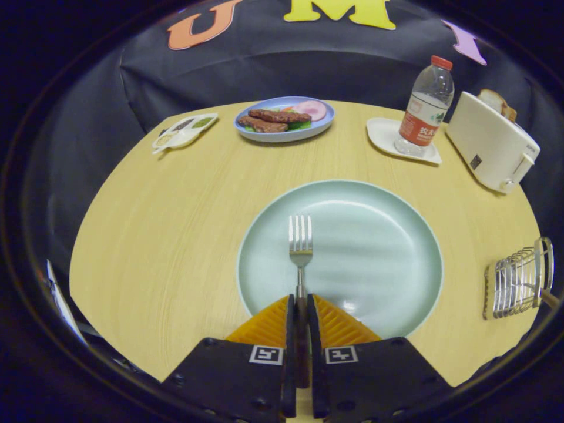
How far from the camera would you say the pale green plate at (393, 253) is in centimeters? Roughly is fine.
The camera is 17 cm from the pale green plate at (393, 253).
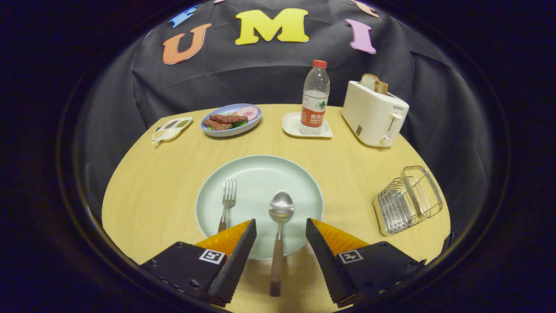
How far from the camera would you say the pale green plate at (260, 174) is in centimeters? Roughly is fine.
The camera is 27 cm from the pale green plate at (260, 174).
